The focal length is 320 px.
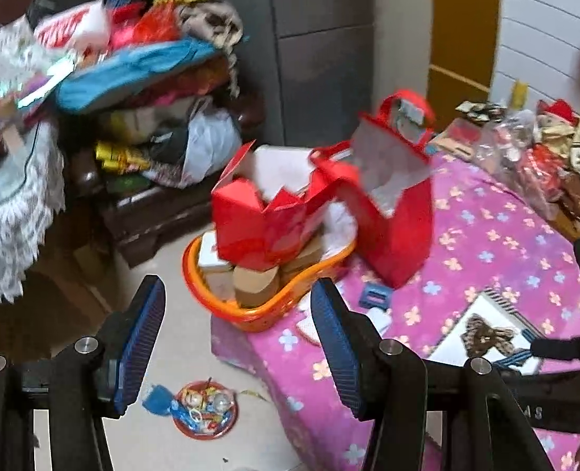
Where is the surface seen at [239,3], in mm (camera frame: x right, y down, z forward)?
(-164, -899, 1017)

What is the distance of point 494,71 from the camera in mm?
1051

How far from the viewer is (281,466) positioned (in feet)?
2.51

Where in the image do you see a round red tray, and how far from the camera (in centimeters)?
(206,409), 83.1 centimeters

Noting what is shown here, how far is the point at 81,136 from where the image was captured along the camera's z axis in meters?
0.98

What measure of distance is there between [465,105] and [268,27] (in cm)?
80.6

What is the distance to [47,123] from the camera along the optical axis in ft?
2.45

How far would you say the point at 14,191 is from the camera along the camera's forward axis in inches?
18.60

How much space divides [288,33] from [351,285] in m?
0.89

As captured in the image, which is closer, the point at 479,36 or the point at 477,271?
the point at 477,271

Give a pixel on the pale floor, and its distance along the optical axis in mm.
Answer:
(167, 467), 748 mm

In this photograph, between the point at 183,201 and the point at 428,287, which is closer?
the point at 428,287

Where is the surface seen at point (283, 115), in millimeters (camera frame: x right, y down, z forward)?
(-17, -472, 1217)

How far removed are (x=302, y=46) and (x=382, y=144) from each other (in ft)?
2.47

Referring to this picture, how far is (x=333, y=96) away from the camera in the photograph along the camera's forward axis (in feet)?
4.36

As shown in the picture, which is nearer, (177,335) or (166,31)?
(166,31)

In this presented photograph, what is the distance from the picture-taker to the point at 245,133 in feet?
3.96

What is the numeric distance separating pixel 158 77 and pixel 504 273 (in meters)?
1.09

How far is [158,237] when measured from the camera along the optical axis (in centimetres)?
133.0
